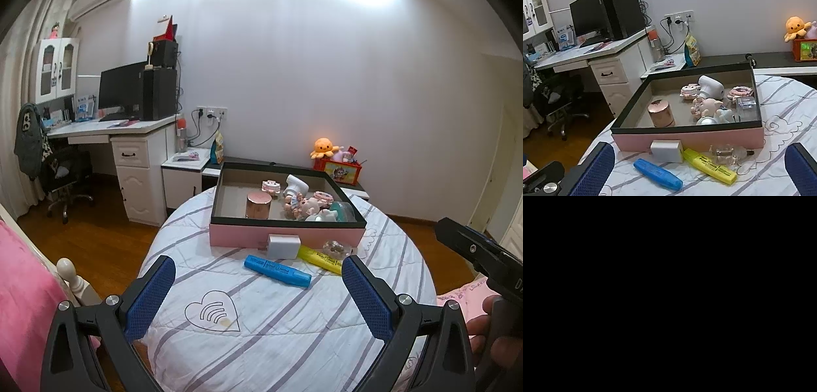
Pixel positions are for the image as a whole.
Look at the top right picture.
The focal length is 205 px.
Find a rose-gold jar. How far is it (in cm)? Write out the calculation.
Position in the image: (661, 113)
Edges: (650, 117), (671, 109)
Apparent size = √((671 - 650)² + (117 - 109)²) = 22 px
Actual size ≈ 4.4 cm
Distance = focal length × actual size / apparent size = 205 × 4.4 / 22 = 41.0 cm
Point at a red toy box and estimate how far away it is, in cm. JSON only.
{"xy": [816, 49], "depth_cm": 114.9}
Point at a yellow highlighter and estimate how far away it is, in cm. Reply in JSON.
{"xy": [709, 166], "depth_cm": 29.8}
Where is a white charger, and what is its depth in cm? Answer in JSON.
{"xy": [666, 151], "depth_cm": 32.3}
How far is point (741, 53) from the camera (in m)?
1.548
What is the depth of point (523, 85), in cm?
127.6
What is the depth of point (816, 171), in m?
0.074
